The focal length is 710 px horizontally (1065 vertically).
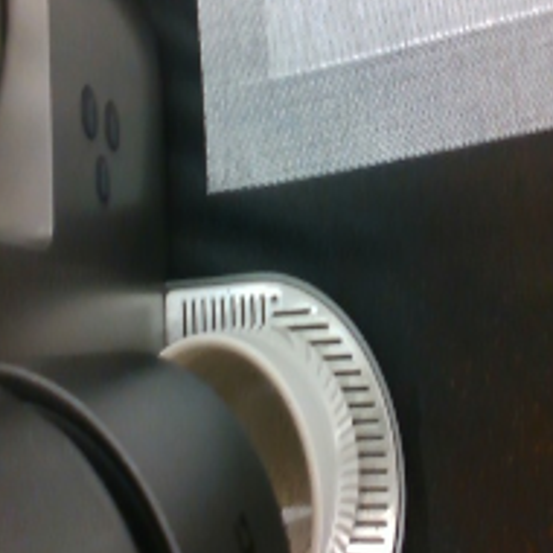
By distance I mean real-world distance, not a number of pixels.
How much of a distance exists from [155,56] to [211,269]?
8.9 cm

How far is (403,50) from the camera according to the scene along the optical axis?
396 millimetres

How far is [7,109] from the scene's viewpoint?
29.9 cm

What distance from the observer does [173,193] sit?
42.0 centimetres

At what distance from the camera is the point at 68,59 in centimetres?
31.0

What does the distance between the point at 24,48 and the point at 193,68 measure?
138mm

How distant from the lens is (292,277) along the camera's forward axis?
1.328 feet

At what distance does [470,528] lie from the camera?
1.241ft

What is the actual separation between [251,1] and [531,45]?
6.13 inches

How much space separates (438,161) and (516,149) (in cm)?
4.0

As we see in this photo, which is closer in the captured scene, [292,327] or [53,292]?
[53,292]

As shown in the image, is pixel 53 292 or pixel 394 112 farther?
pixel 394 112

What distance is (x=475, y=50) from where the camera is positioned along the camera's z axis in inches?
15.20

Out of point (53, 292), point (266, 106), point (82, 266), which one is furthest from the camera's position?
point (266, 106)

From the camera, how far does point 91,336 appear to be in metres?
0.319

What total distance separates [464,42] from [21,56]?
0.744 feet

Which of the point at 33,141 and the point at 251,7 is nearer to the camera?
the point at 33,141

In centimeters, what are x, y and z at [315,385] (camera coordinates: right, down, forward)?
(1.9, 3.6, 35.0)

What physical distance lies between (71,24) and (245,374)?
0.450ft

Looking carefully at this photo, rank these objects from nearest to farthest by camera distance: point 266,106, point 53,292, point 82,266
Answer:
point 53,292 < point 82,266 < point 266,106

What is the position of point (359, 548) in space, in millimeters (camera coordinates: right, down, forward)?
(42, 92, 366)

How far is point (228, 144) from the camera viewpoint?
0.417 meters

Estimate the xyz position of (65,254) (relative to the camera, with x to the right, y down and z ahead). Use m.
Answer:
(-0.089, -0.006, 0.300)
